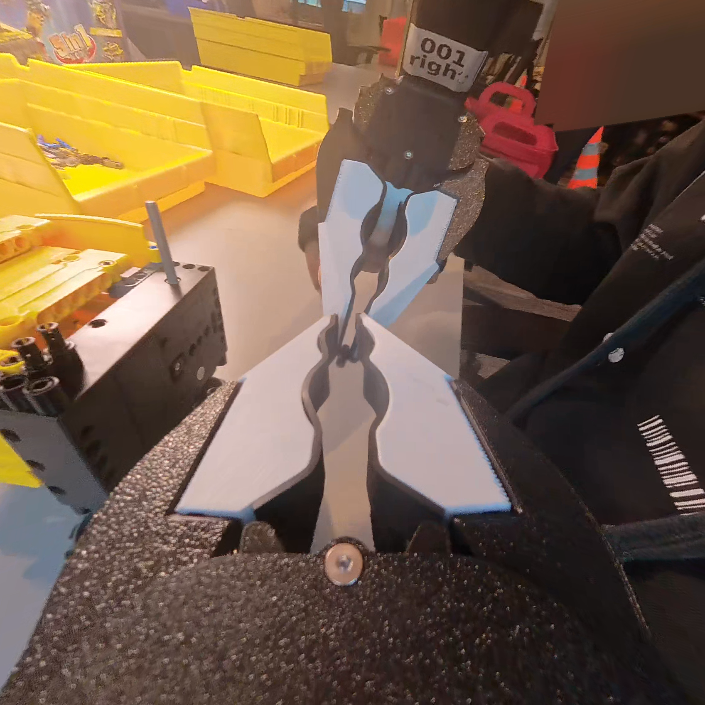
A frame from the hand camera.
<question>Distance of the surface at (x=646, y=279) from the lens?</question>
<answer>Roughly 18.2 centimetres.</answer>
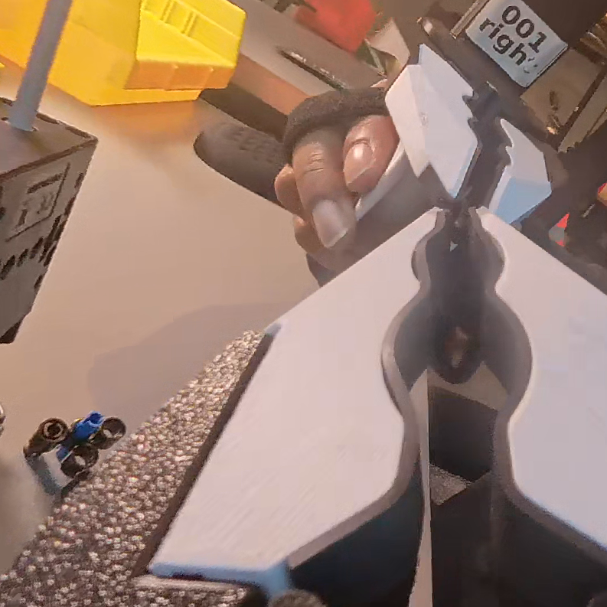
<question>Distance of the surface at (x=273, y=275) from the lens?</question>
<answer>Roughly 40.1 centimetres.</answer>
